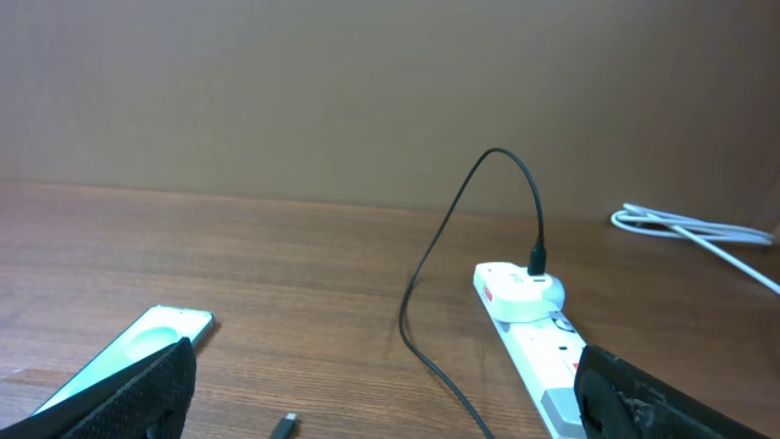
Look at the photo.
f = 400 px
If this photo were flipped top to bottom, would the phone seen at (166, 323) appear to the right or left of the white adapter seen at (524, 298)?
left
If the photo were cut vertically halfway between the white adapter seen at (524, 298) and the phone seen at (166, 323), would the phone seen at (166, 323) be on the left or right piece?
left
